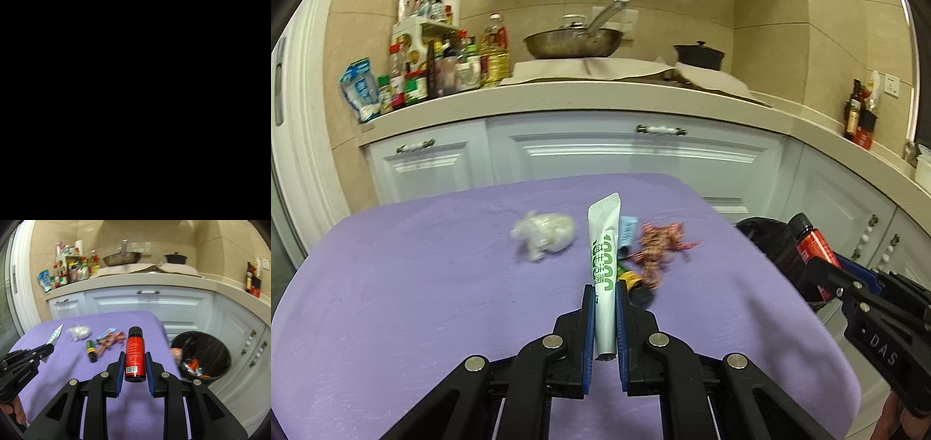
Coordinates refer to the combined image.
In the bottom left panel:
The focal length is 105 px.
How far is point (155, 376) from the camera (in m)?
0.08
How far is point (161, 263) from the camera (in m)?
0.78
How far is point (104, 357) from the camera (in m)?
0.25
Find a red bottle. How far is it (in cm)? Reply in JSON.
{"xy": [135, 355], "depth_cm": 11.0}
